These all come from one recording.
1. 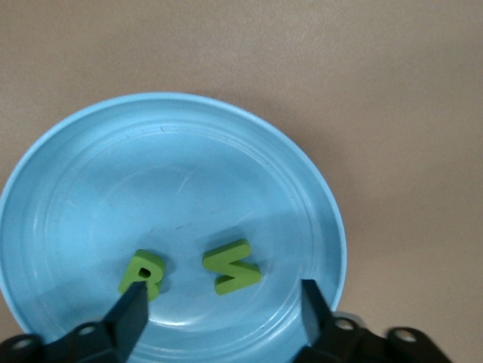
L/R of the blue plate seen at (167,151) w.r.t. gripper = left
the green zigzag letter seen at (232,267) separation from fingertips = 2.0 cm
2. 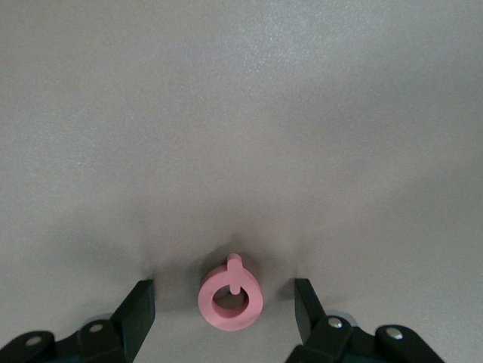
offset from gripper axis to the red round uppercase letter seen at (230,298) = 0.4 cm to the right and 0.3 cm down
